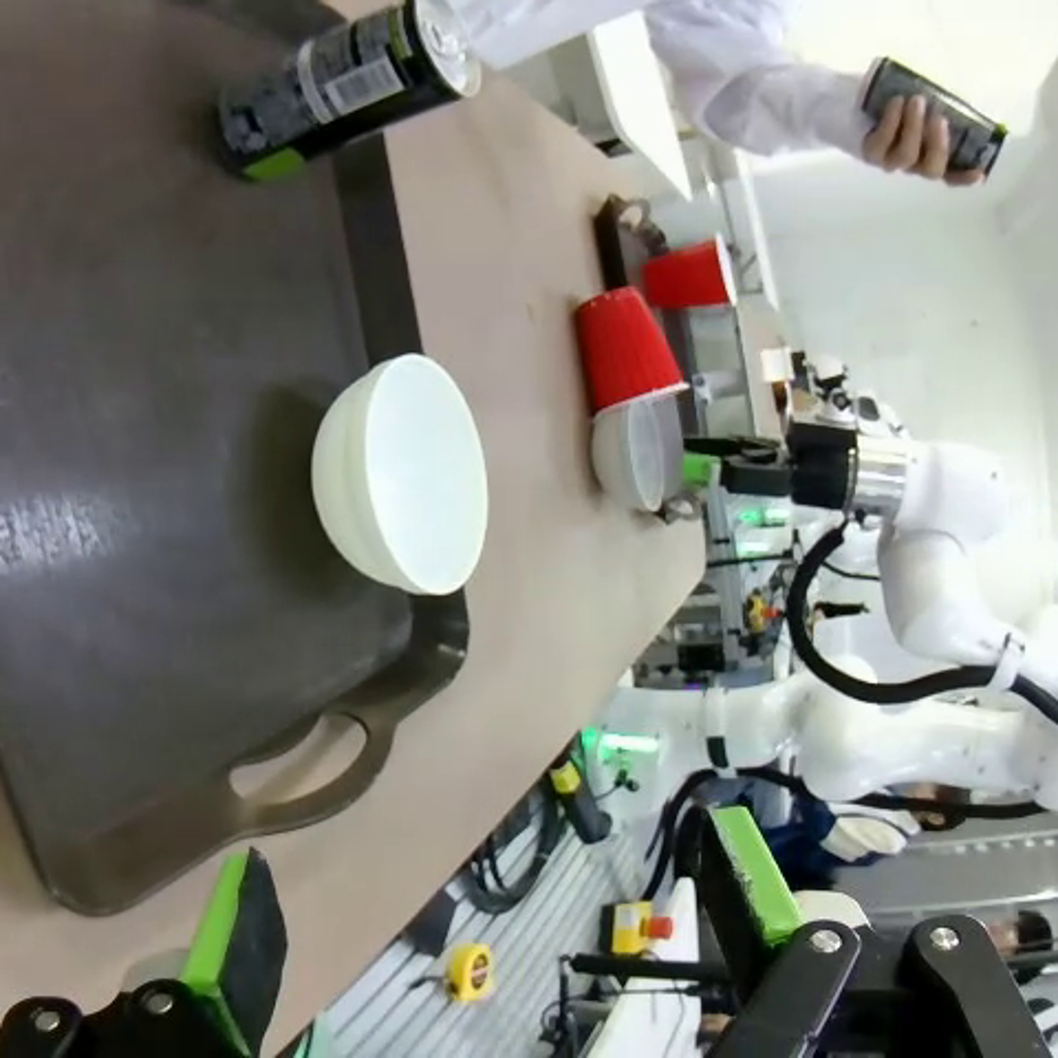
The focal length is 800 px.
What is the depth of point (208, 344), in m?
0.321
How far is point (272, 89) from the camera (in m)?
0.305
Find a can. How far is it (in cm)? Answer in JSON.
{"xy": [397, 65], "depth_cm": 28.4}
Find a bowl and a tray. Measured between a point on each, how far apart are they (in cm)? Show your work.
Bowl: at (397, 457), depth ≈ 34.7 cm
Tray: at (142, 325), depth ≈ 28.8 cm
Offset across the image ≈ 10.8 cm
Depth offset = 34.7 − 28.8 = 5.9 cm
Total distance = √(offset across the image² + depth offset²) = √(10.8² + 5.9²) = 12.3 cm
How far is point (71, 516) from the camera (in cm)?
25.5
